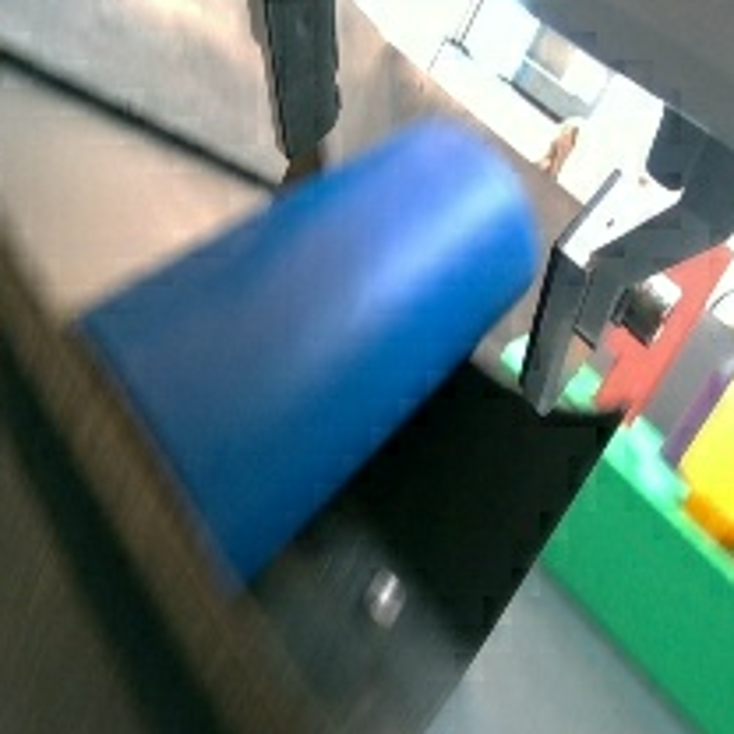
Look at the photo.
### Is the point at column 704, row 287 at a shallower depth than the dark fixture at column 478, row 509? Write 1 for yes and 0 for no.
0

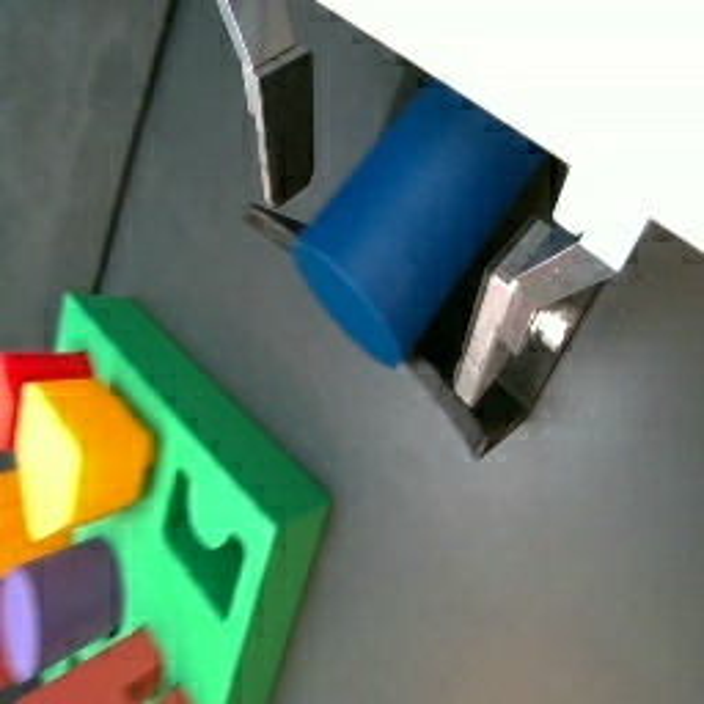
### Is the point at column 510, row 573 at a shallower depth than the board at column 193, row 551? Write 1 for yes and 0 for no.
1

